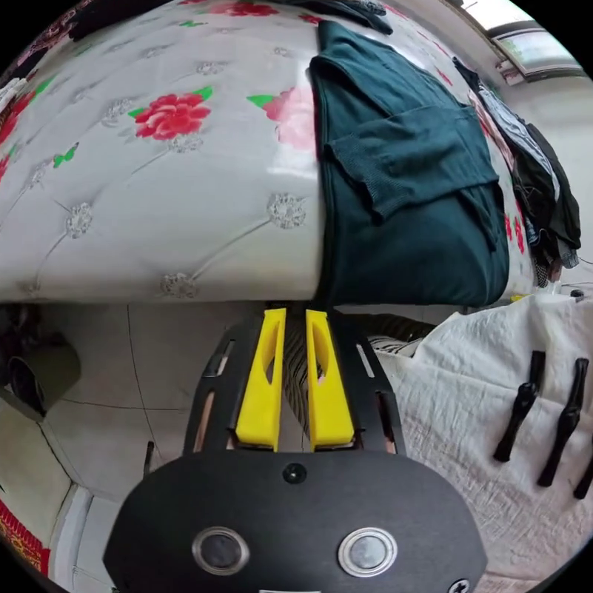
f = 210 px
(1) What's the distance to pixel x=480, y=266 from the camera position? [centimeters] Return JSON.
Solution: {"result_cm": 29}
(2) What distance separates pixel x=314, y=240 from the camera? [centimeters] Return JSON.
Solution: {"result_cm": 20}
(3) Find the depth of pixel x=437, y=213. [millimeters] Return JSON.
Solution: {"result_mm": 248}
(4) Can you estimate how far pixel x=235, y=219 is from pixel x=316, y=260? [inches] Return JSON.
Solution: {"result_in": 3}
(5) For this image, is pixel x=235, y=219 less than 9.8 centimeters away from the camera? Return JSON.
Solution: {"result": false}
